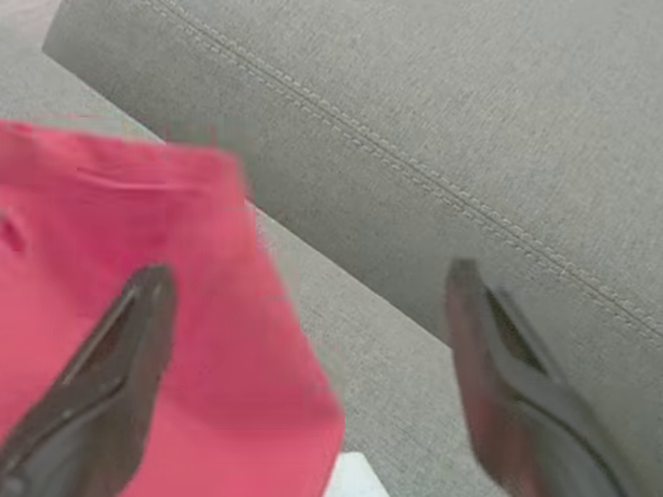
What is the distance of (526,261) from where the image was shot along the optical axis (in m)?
0.372

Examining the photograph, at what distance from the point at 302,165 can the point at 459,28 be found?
137 mm

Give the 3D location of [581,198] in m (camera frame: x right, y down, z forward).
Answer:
(0.136, -0.027, 0.382)

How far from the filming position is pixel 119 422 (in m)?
0.081

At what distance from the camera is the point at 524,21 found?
45.4cm

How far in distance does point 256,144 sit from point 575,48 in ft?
0.730

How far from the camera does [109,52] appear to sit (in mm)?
414

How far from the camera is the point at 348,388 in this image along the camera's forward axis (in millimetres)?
227

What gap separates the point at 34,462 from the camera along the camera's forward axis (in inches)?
2.74

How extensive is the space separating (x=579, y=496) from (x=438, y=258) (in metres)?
0.309

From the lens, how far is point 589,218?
1.240ft

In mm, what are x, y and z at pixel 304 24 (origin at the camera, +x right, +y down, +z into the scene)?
(-16, -132, 403)

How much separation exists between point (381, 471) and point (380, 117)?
0.743 ft

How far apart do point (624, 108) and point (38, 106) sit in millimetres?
342

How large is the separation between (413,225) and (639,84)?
0.645 ft

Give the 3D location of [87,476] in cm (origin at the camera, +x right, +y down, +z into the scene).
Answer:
(-2.6, 2.4, 7.3)

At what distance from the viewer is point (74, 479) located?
0.071 m

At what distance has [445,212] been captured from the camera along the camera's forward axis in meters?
0.378
